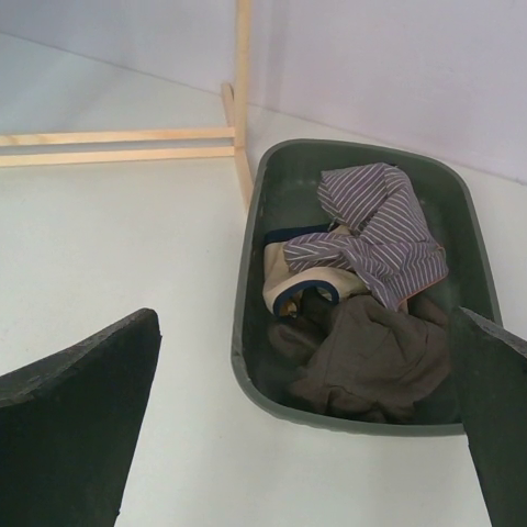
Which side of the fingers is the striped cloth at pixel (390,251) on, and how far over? right 8.1 cm
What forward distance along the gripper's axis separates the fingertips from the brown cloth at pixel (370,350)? roughly 12.0 cm
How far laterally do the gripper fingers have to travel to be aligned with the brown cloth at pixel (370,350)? right 5.7 cm
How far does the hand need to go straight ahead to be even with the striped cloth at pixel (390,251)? roughly 21.3 cm
